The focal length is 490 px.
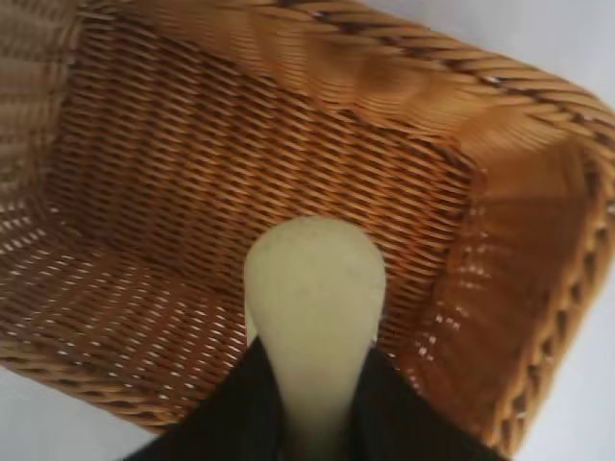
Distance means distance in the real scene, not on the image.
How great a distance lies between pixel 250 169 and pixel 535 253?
140mm

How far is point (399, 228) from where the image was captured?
0.258m

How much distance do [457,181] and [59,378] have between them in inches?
7.98

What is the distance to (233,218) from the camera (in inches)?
10.41

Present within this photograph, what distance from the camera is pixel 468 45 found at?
0.559 ft

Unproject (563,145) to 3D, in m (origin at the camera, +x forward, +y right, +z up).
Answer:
(0.176, 0.088, 0.027)

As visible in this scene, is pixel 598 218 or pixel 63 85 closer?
pixel 598 218

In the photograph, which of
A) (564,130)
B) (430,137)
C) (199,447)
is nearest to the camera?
(199,447)

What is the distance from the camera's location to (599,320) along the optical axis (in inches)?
10.85

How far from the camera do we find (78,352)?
21.7 centimetres

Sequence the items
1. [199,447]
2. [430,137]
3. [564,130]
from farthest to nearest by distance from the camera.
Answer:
[430,137] > [564,130] > [199,447]

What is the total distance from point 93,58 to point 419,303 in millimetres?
209

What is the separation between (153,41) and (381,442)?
23.1 centimetres

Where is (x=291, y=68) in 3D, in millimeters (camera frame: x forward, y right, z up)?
(219, -9, 67)

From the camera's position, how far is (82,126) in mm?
261

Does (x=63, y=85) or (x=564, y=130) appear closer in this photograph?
(x=564, y=130)

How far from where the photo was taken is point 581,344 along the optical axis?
0.278 m

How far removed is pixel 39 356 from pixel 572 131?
22.0 cm

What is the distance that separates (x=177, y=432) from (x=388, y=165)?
0.198 metres

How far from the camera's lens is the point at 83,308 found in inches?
9.38

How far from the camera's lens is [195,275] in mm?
274

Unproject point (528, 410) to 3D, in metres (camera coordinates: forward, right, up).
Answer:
(0.183, 0.079, -0.069)

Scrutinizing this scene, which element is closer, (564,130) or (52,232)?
(564,130)
